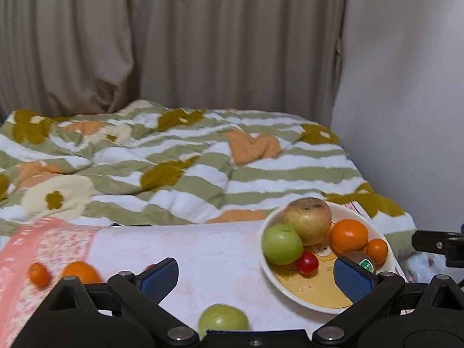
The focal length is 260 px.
Is it the heaped striped quilt at pixel (147, 162) or the small orange at pixel (348, 233) that's farther from the camera?
1) the heaped striped quilt
2) the small orange
1)
I'd like the distance from the camera to the green apple at pixel (282, 244).
1) 22.8 inches
2) 43.5 inches
3) 12.0 inches
4) 82.7 inches
3)
will need to grip the green apple at pixel (282, 244), how wide is it
1) 1.9 inches
2) 1.0 inches
1)
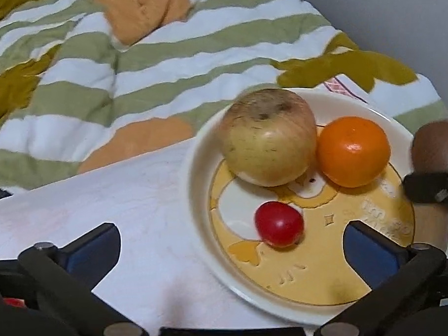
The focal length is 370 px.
I'd like the distance from the camera to the orange at pixel (354, 152).
1) 4.9 inches
2) 10.3 inches
2)
will need to grip the red tomato at pixel (280, 225), how wide is it
1) 1.4 inches
2) 2.6 inches
3) 5.1 inches
1)
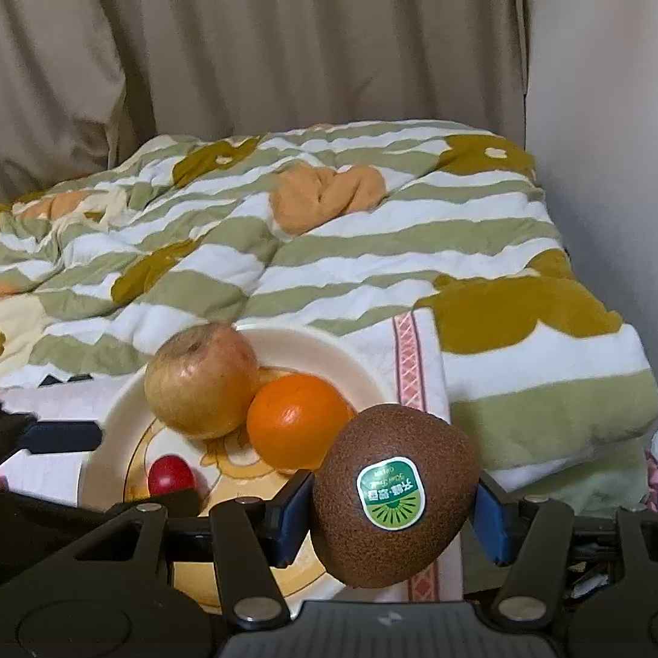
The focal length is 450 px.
I'd like the distance from the camera to the brown kiwi at pixel (373, 541).
1) 1.8 inches
2) 7.2 inches
3) 2.8 inches
4) 4.5 inches
4)
will need to grip the brown kiwi at pixel (373, 541), how wide is it
1) 1.7 inches
2) 3.1 inches
3) 0.9 inches
4) 0.5 inches
1)
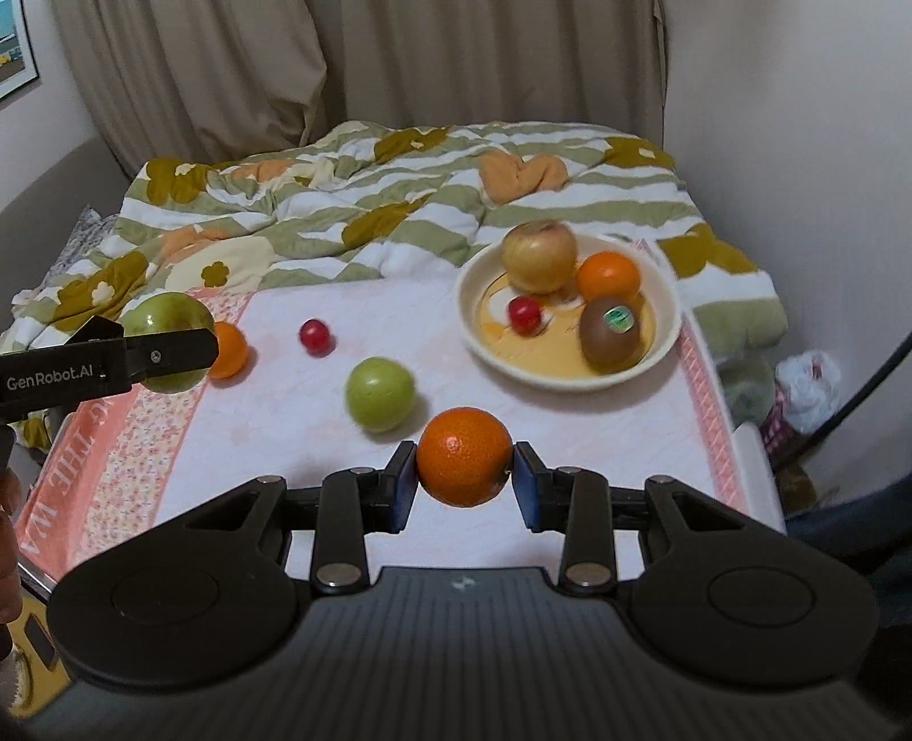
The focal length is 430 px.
I'd like the distance from the camera to the tangerine at pixel (463, 456).
1) 9.7 inches
2) 2.2 inches
3) 4.6 inches
3)
will need to grip the tangerine at pixel (463, 456), how wide is it
1) 0.5 inches
2) 0.3 inches
3) 1.1 inches
3)
